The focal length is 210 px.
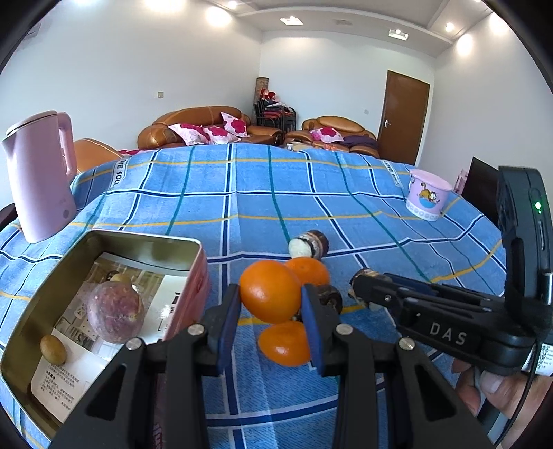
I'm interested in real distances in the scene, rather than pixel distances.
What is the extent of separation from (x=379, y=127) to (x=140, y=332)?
4407mm

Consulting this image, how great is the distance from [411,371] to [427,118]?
4645 millimetres

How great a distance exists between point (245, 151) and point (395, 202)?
33.1 centimetres

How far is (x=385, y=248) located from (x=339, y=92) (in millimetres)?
4219

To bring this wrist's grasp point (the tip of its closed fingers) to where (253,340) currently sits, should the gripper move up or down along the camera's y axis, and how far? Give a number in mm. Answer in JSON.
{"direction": "down", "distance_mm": 45}

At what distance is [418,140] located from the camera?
120.66 inches

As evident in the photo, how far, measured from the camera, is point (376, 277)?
148 mm

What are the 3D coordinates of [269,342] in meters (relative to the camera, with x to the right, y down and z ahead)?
(-0.001, 0.072, 0.131)

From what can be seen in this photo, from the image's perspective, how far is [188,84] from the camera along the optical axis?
7.291ft

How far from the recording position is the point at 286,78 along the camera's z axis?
3.411m

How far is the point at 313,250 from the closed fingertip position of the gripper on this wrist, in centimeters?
9.0

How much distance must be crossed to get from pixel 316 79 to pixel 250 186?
4.237 metres

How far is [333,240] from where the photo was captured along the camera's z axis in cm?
26.6

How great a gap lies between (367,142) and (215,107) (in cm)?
249.3

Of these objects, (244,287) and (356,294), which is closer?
(244,287)

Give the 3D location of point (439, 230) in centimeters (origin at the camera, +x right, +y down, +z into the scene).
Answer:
(33.2, -1.1, 31.8)

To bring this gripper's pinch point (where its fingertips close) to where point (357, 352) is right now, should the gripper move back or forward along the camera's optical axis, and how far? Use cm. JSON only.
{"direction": "back", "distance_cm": 6.8}

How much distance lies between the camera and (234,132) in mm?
2649

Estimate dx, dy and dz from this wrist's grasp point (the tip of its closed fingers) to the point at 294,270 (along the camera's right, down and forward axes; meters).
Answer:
(0.020, -0.007, 0.042)

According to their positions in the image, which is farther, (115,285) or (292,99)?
(292,99)

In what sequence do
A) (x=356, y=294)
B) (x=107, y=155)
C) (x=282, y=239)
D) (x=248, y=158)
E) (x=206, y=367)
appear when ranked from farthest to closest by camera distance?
(x=107, y=155), (x=248, y=158), (x=282, y=239), (x=356, y=294), (x=206, y=367)

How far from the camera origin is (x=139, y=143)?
1916 millimetres

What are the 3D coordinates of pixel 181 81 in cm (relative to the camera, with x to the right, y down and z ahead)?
(-120.3, -208.8, 209.3)

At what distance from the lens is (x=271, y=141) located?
300.3 cm

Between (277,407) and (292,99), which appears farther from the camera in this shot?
(292,99)

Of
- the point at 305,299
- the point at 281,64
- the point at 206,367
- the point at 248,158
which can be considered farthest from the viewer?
the point at 281,64

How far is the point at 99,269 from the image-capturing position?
17.9cm
